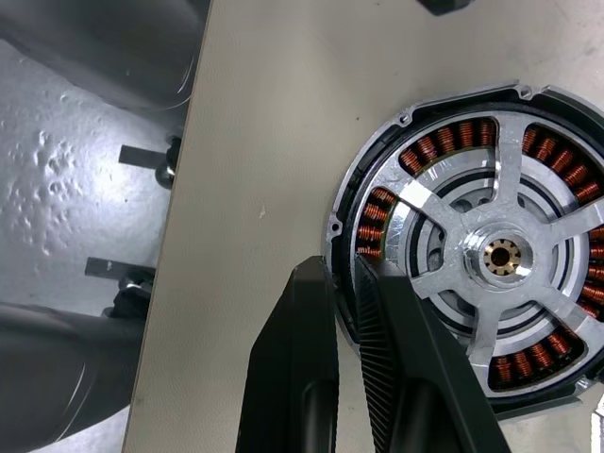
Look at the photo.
camera distance difference point (x=246, y=89) vs point (x=457, y=276) (mm): 26
camera distance difference point (x=69, y=166) vs point (x=291, y=175) (mm): 618
camera distance difference point (x=132, y=154) vs point (x=478, y=240) (mm): 657
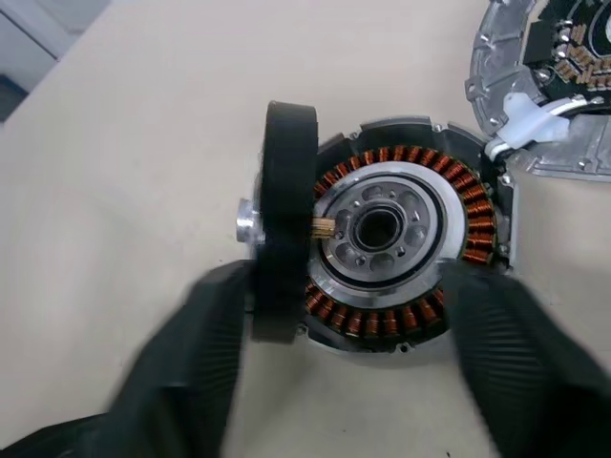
camera distance difference point (x=313, y=267) vs point (x=280, y=201) (mm): 37
camera distance difference point (x=301, y=182) vs point (x=546, y=343) (mm): 35
camera distance difference point (x=490, y=43) vs point (x=278, y=298) (mm): 30
